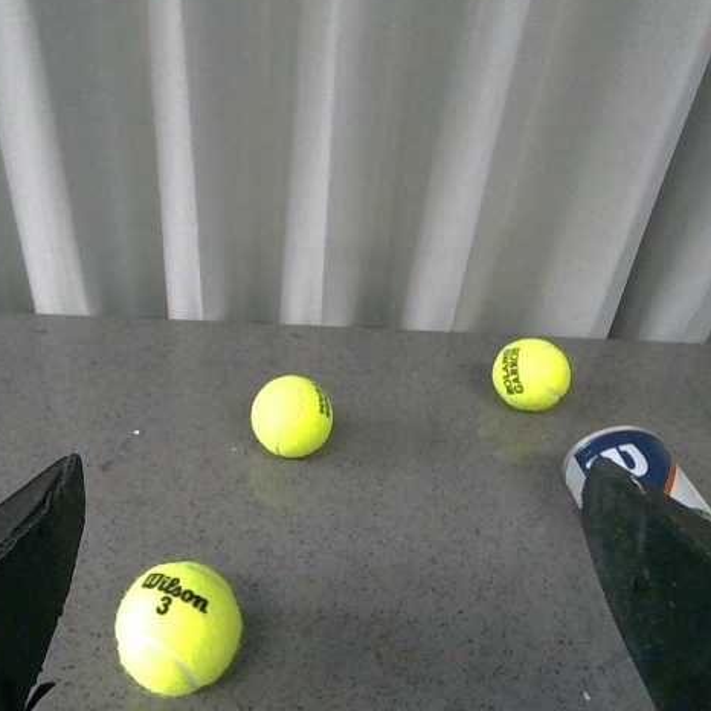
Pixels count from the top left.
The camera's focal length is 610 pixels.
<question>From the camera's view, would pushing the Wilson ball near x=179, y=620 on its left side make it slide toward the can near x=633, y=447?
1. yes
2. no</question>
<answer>1</answer>
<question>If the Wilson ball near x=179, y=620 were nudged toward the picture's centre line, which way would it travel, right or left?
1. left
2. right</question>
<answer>2</answer>
